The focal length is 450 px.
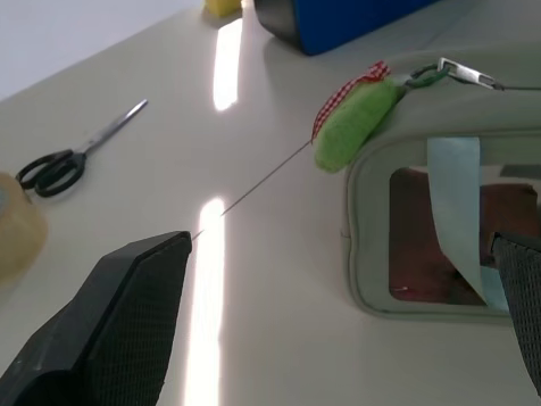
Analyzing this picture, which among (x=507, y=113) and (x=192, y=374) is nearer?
(x=507, y=113)

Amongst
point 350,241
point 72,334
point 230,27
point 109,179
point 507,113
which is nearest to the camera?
point 72,334

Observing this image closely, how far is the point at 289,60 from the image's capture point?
577mm

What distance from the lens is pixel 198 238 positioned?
0.383 metres

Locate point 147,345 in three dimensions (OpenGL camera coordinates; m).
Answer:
(-0.021, -0.024, -0.076)

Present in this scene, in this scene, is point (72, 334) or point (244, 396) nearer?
point (72, 334)

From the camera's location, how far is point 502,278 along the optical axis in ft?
0.326

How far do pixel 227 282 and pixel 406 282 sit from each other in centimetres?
13.4

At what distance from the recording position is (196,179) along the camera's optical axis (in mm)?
437

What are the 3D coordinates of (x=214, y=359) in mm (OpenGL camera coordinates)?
(-38, -106, -302)

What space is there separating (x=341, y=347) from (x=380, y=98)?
16.4 cm

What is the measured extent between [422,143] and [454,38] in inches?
16.95

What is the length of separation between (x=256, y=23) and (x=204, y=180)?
0.337m

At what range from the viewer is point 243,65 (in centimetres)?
58.4

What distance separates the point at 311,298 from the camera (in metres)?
0.323

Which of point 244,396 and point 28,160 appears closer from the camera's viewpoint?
point 244,396

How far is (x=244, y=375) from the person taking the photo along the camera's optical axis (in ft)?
0.953

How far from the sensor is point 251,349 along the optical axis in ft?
0.993

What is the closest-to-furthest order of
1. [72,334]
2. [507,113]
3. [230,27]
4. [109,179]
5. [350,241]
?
[72,334], [507,113], [350,241], [109,179], [230,27]

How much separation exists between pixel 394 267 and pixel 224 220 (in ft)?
0.527

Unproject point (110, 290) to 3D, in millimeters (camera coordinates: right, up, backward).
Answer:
(-25, -14, -71)

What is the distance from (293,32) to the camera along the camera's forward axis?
54.9 centimetres

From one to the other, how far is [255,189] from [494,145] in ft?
0.801
